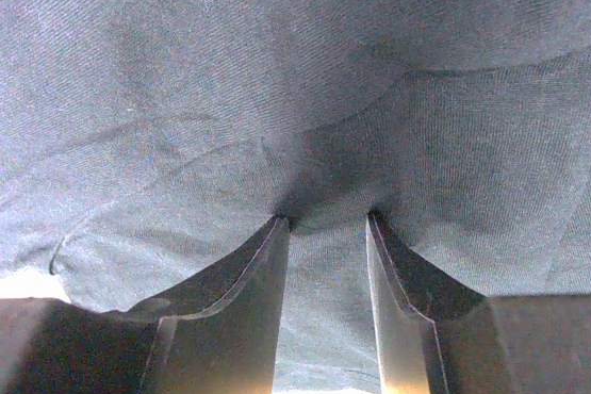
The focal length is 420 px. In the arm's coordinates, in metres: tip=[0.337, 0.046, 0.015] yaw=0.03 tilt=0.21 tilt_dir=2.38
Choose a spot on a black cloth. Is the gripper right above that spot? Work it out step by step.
Black cloth: at (462, 75)
Spot straight below the gripper: (327, 223)
Offset right in the picture: about 0.037 m
Offset up in the picture: about 0.060 m
Picture right, in the arm's axes = (cos(yaw), sin(yaw)) = (cos(0.03), sin(0.03)) = (1.000, 0.030)
Picture up, in the arm's axes = (-sin(yaw), cos(yaw)) = (-0.030, 1.000)
Move = offset right * picture right + offset up * picture up = 0.037 * (1.000, 0.030) + 0.060 * (-0.030, 1.000) = (0.035, 0.061) m
Target = tip + move = (0.337, 0.046) + (0.035, 0.061) = (0.372, 0.107) m
Length of the move = sqrt(0.035^2 + 0.061^2) = 0.070 m
Lined up (within 0.02 m)? 0.070 >= 0.02, so no
